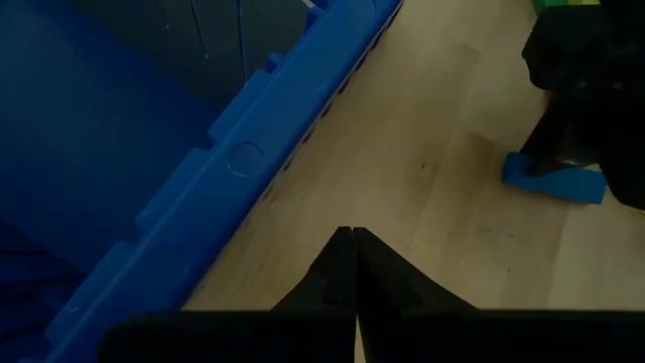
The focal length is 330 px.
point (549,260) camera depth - 29.7 cm
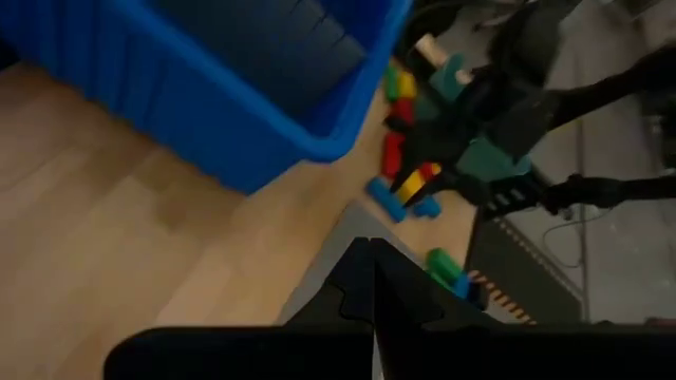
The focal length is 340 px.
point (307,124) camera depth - 47.1 cm
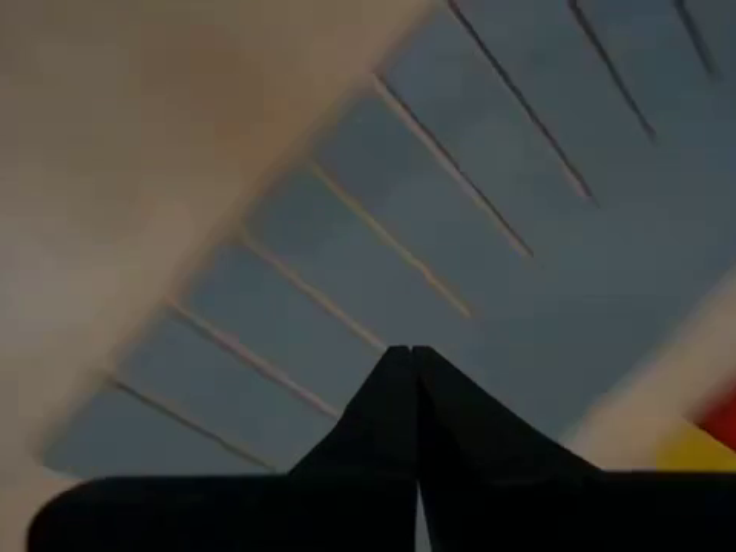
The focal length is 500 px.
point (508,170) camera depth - 18.2 cm
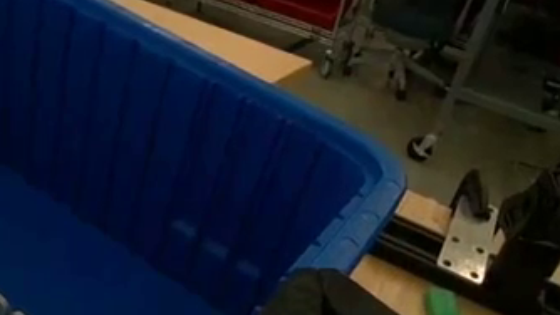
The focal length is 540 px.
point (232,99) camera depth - 36.7 cm
